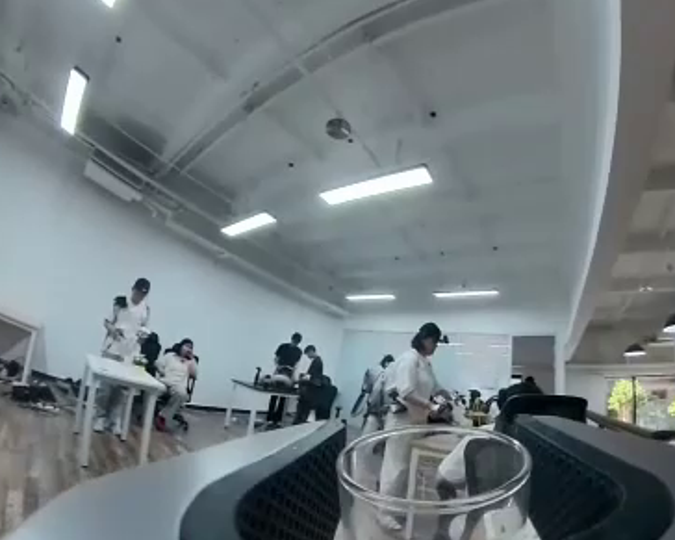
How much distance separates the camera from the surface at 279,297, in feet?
20.1 feet
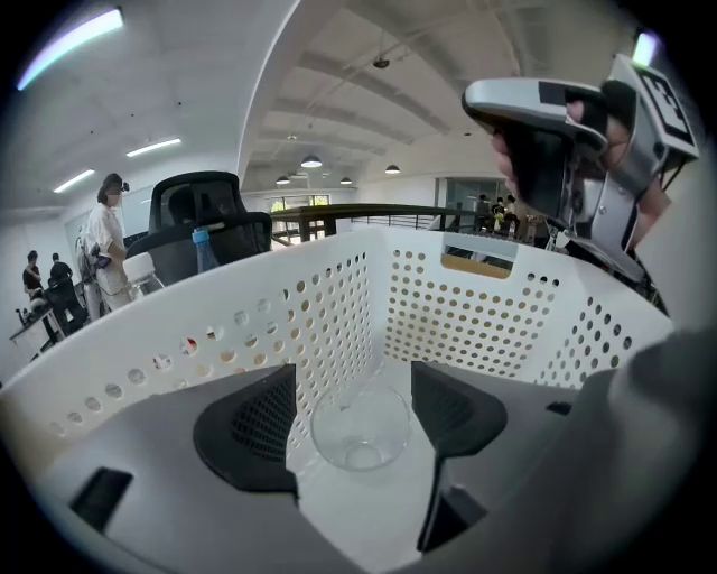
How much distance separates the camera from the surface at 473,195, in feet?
17.2 feet
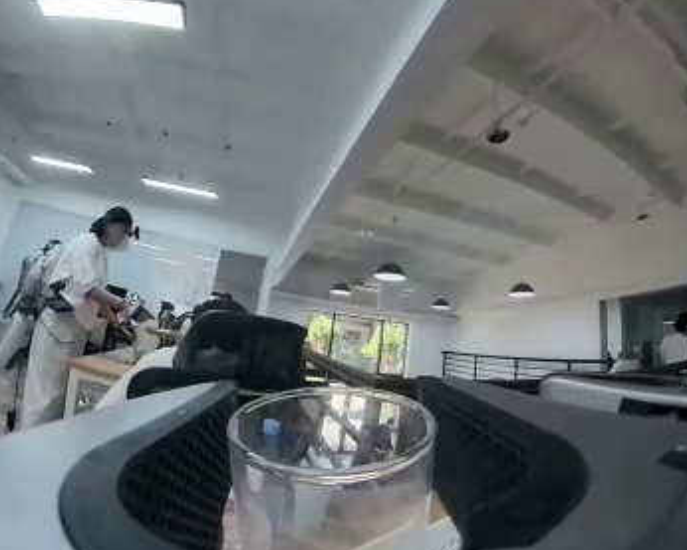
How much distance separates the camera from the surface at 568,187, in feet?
14.2 feet
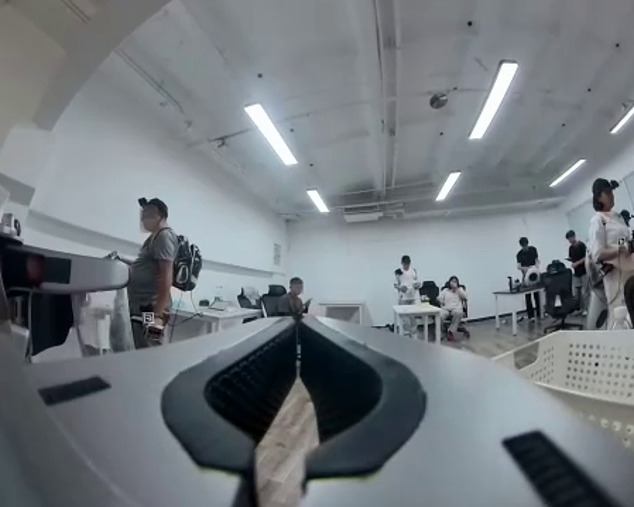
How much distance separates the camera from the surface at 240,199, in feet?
13.3 feet
